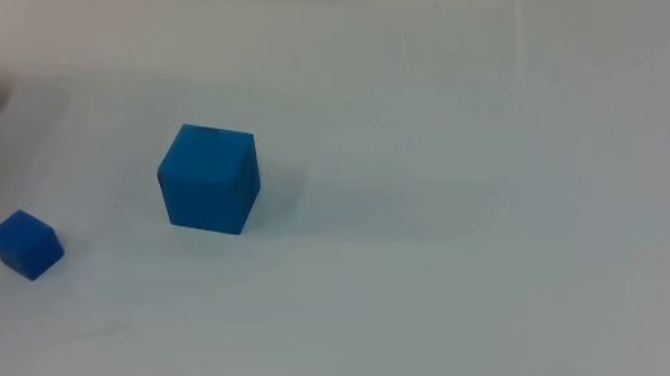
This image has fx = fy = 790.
Side to side, the width of the small blue cube at column 25, row 245 is about 3.7 cm.
The camera sees the small blue cube at column 25, row 245 at a depth of 49.6 cm.
